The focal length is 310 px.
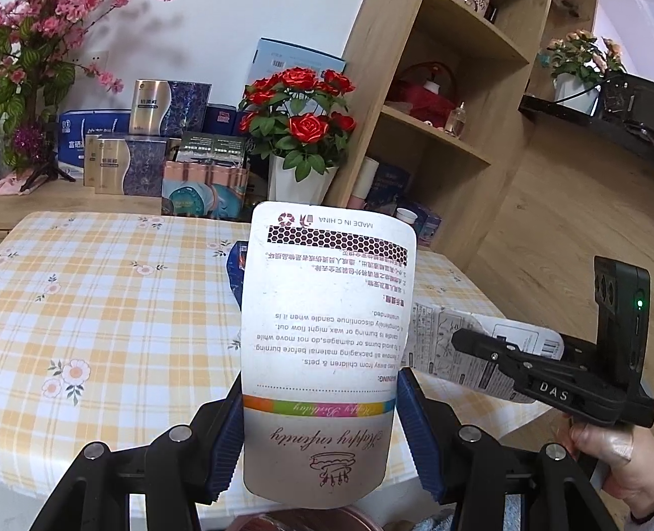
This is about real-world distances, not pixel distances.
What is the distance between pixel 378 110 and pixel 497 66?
546 millimetres

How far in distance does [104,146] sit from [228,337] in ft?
2.216

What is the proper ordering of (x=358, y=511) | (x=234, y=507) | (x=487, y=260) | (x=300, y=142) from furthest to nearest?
(x=487, y=260), (x=300, y=142), (x=358, y=511), (x=234, y=507)

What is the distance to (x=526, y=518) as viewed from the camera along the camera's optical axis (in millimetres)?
43

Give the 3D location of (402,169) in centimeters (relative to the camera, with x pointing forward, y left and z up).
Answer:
(107.2, -27.2, 35.4)

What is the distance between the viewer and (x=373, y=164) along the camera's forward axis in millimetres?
775

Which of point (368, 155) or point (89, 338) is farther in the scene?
point (368, 155)

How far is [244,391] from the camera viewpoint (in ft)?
0.306

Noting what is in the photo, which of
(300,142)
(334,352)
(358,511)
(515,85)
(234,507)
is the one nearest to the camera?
(334,352)

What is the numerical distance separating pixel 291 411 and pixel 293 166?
60.5cm

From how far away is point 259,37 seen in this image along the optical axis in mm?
764

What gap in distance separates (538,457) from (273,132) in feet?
2.281

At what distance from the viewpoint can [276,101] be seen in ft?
1.937

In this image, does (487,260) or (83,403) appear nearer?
(83,403)

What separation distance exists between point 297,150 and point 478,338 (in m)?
0.551

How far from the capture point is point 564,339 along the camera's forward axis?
0.662 feet

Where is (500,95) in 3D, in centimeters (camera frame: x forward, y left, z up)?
(75.9, -54.0, 54.8)

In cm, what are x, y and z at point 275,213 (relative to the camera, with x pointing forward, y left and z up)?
(10.4, 1.8, 1.8)

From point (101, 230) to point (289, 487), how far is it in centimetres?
62.0

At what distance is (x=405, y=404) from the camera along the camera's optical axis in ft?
0.320

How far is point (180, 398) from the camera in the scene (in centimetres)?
28.8

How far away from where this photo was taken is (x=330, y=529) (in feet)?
1.311

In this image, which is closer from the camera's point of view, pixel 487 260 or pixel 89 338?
pixel 89 338
